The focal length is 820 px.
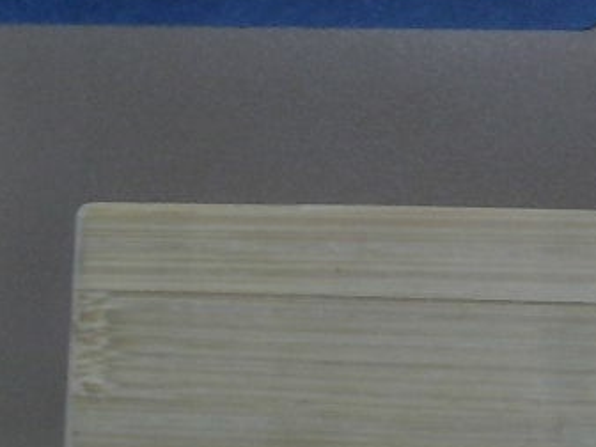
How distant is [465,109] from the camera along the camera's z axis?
192 millimetres

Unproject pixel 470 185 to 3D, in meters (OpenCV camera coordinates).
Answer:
(0.041, -0.009, 0.191)

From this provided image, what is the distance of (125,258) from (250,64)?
2.18 inches

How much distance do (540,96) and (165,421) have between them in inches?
4.43

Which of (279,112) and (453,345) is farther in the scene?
(279,112)

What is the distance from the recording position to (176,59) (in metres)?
0.200

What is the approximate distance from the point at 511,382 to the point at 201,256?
2.82 inches

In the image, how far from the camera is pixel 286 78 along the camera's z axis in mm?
197

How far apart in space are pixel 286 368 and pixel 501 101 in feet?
0.262

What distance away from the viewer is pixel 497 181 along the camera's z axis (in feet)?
0.625

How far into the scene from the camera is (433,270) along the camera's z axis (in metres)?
0.174

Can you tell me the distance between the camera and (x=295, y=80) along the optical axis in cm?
19.7

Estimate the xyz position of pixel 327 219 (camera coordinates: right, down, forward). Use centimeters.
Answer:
(0.6, -0.1, 17.8)

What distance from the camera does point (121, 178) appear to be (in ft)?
0.653

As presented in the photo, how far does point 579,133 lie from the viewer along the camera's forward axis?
18.9cm

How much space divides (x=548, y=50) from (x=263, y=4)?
0.227 feet

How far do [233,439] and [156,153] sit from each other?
7.0cm

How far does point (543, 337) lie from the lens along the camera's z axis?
171mm

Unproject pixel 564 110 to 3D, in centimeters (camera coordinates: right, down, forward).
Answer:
(6.3, -2.7, 19.0)

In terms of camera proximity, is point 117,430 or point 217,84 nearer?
point 117,430
